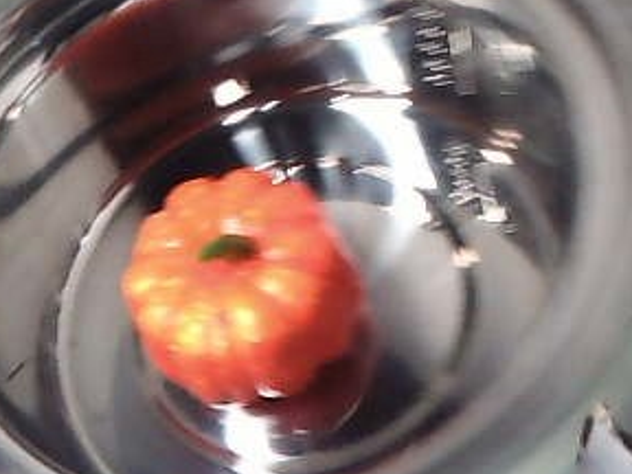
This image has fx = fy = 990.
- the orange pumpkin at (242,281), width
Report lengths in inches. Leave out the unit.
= 2.8
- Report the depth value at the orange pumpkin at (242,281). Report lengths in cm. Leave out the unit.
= 30.8
